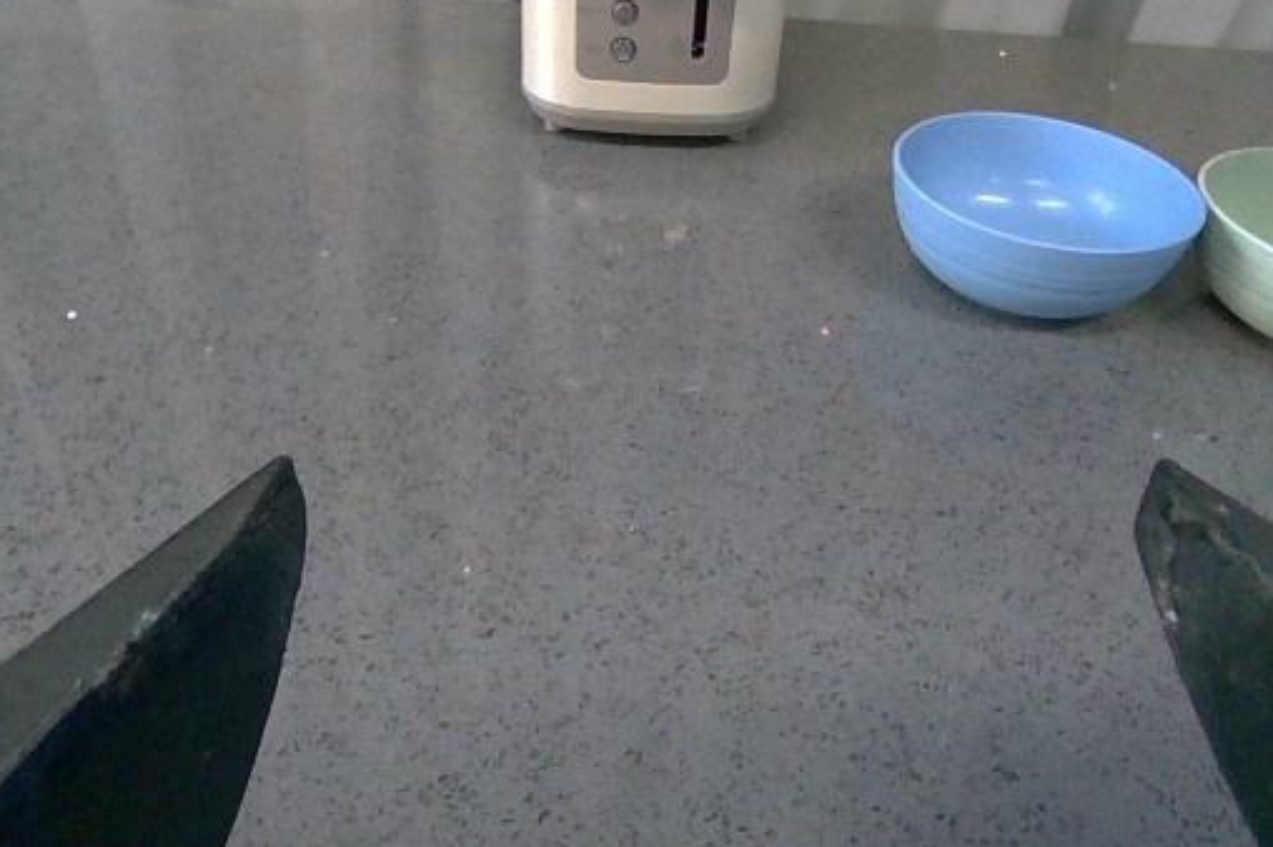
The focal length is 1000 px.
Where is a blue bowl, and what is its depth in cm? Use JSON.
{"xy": [1051, 219], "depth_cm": 50.2}
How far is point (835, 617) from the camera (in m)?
0.308
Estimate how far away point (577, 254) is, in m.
0.483
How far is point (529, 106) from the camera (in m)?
0.632
